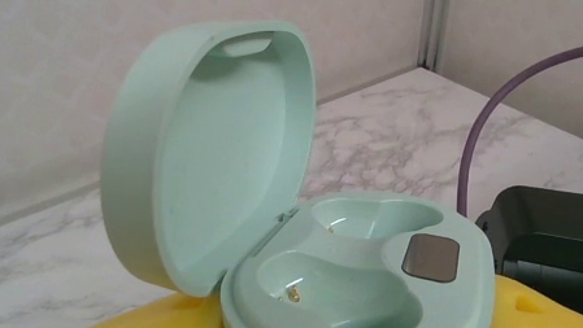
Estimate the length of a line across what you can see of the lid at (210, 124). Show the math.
Physical size ≈ 4.1 cm
Opposite edges: (178, 289), (231, 23)
Apparent size = √((231 - 178)² + (289 - 23)²) = 271 px
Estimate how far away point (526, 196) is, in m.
0.244
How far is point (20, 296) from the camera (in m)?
0.461
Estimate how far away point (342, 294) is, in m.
0.085
